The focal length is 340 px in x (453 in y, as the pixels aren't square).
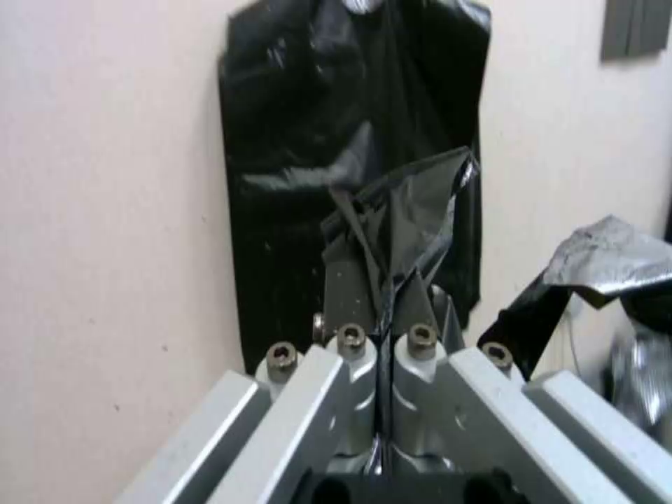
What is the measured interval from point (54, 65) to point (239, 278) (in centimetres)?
22.4

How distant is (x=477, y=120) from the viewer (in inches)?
15.51

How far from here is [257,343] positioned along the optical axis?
0.41 metres

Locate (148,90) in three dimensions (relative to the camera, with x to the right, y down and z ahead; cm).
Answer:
(-18.5, -12.3, 33.8)

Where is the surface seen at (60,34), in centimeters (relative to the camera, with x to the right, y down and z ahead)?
(-24.6, -14.9, 30.4)

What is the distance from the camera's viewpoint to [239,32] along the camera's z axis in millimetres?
331

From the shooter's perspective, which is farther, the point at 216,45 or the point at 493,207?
the point at 493,207

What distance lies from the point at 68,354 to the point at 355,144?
354 millimetres

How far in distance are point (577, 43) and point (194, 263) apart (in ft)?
2.00

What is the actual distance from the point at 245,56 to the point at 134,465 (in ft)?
1.28

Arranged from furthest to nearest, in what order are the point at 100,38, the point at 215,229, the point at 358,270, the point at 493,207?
the point at 493,207, the point at 215,229, the point at 100,38, the point at 358,270

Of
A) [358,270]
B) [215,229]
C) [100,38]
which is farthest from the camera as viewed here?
[215,229]

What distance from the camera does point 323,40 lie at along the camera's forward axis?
336 mm

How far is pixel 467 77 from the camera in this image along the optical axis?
36.6 centimetres

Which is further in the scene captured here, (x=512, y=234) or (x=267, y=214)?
(x=512, y=234)

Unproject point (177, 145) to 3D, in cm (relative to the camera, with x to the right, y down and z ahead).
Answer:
(-16.6, -8.7, 35.9)

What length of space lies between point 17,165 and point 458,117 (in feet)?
1.46

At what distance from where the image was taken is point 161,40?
1.089 feet

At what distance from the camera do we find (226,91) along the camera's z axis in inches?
13.34

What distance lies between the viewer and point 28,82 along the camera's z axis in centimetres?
30.4

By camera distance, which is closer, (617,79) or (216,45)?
(216,45)

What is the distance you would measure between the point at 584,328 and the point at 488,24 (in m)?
0.62

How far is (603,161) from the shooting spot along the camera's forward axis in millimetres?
615
